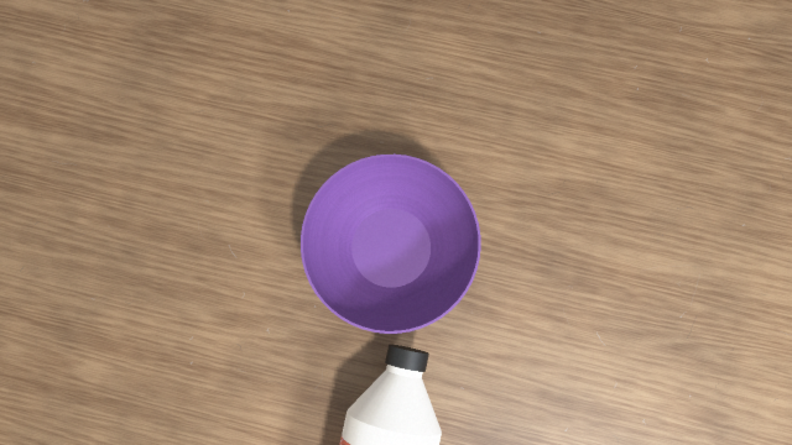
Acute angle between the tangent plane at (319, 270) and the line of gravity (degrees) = 29 degrees
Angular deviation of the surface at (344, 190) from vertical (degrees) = 32 degrees
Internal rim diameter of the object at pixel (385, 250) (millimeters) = 125 mm
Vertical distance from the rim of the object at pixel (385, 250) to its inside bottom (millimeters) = 48 mm
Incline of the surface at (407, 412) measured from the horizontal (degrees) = 36 degrees
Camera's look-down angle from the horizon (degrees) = 83 degrees
